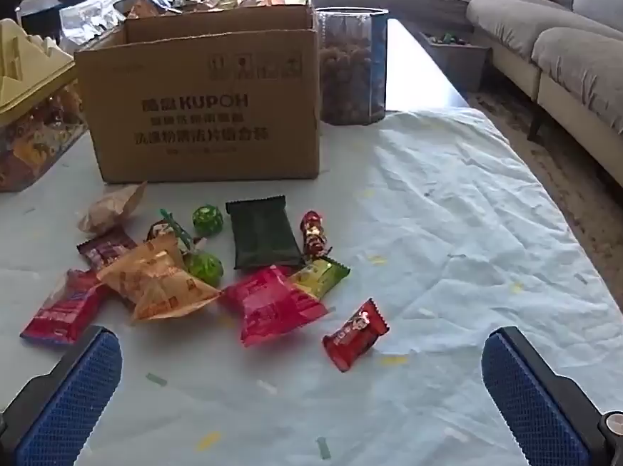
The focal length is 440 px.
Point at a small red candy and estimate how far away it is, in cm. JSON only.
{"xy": [365, 325], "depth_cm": 25.1}
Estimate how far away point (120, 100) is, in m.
0.39
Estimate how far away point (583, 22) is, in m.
1.33
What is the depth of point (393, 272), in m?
0.32
